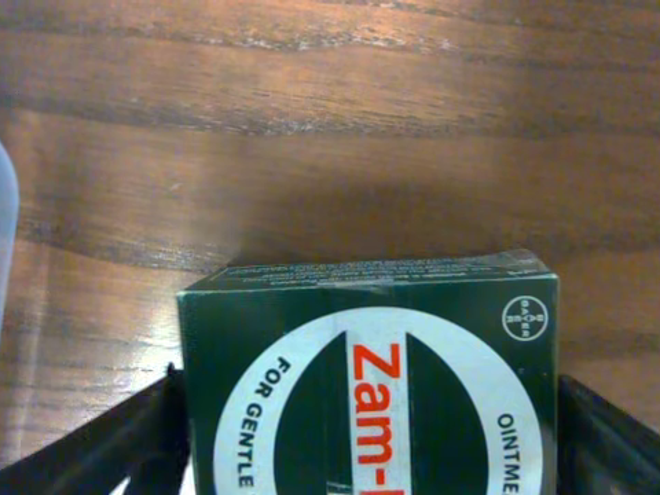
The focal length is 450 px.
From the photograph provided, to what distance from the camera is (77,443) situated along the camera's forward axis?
2.62 inches

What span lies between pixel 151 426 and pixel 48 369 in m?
0.040

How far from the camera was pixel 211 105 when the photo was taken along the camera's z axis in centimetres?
9.7

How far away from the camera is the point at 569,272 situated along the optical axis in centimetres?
9.5

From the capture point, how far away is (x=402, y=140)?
95 millimetres

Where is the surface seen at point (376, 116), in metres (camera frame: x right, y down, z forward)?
(0.010, -0.028, 0.095)

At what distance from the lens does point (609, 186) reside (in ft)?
0.303

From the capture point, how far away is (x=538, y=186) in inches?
3.68

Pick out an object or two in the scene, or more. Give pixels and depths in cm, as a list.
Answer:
- dark green ointment box [373, 371]: 7.4 cm

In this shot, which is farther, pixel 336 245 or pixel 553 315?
pixel 336 245

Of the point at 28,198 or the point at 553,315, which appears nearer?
the point at 553,315

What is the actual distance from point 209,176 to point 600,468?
0.092 meters

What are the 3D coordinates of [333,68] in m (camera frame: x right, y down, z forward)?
(0.001, -0.038, 0.094)

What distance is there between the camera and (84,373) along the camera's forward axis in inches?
4.08

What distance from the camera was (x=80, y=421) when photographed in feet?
0.345

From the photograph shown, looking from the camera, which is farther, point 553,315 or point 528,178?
point 528,178

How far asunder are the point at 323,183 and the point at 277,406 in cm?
4.6

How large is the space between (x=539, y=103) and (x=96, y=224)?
0.325ft
